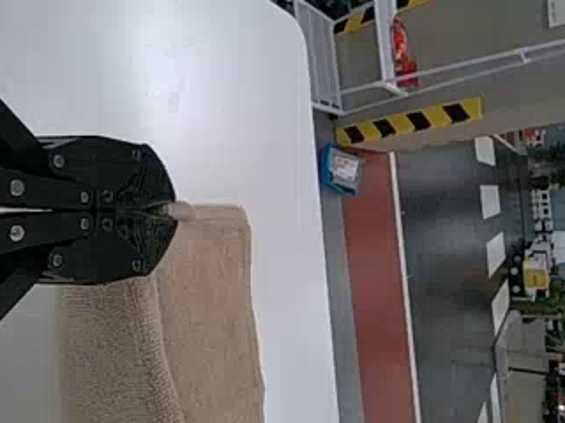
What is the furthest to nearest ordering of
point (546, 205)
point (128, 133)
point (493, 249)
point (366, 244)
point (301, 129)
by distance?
point (546, 205) → point (493, 249) → point (366, 244) → point (301, 129) → point (128, 133)

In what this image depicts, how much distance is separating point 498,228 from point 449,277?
3.667 meters

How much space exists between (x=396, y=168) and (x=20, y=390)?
119.45 inches

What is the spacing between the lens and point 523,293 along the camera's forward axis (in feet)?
24.556

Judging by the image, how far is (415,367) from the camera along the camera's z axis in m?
3.019

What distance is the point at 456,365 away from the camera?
395.8 centimetres

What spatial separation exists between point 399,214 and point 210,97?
2807 millimetres

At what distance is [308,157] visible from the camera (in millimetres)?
537

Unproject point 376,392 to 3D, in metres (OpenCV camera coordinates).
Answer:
(0.610, 1.168, 2.430)

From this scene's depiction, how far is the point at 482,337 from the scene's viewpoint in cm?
509.2

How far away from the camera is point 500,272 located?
21.999 ft

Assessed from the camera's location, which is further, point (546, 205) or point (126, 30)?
point (546, 205)

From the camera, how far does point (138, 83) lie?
35.1cm

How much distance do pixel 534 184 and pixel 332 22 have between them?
1288.8 cm

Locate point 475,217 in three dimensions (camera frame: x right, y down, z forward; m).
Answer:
(2.801, 0.090, 5.383)

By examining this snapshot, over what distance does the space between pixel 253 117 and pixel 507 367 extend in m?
6.690

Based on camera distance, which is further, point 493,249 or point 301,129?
point 493,249

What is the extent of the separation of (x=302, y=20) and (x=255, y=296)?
6.112ft

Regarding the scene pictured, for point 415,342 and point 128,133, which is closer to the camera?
point 128,133

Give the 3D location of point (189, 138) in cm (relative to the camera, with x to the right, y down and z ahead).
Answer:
(-9.3, -7.4, 38.9)

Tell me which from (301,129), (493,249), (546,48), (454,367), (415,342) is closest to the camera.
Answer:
(301,129)

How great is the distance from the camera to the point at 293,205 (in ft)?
1.656

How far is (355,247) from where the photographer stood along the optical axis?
7.795ft
